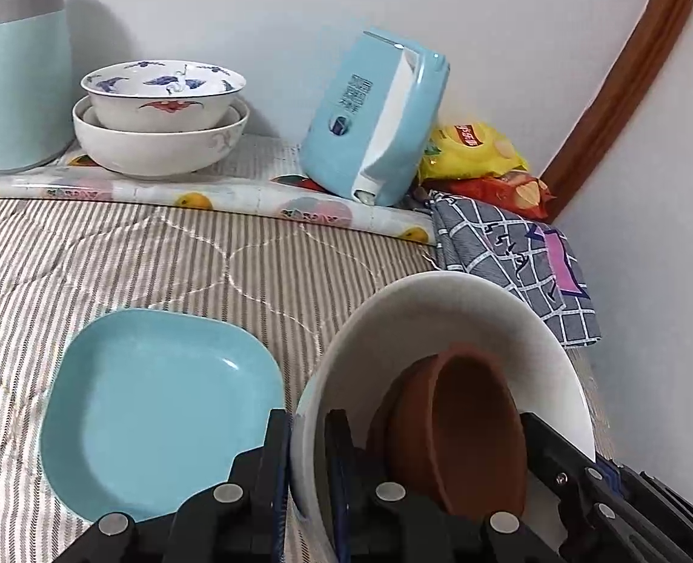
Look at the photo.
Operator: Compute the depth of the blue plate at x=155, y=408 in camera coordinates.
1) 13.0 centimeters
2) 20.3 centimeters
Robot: 2) 20.3 centimeters
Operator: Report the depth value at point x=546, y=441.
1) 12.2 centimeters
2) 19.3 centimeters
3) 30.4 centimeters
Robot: 1) 12.2 centimeters
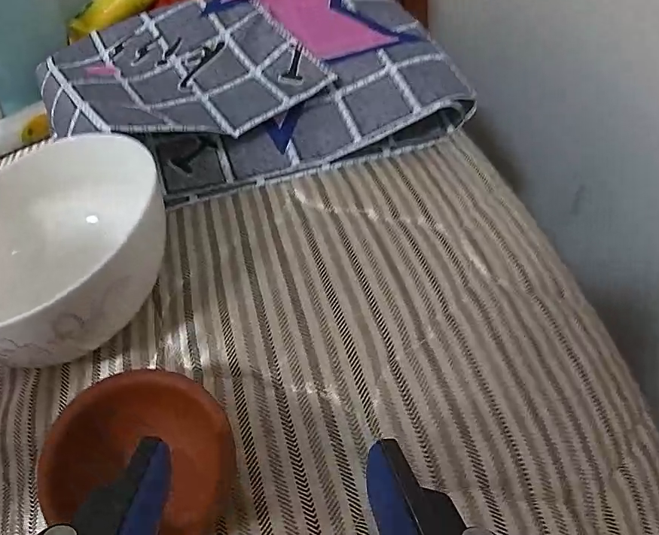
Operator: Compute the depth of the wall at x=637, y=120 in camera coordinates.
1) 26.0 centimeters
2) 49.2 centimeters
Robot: 1) 26.0 centimeters
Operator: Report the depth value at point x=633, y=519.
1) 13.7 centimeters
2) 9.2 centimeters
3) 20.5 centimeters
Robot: 1) 13.7 centimeters
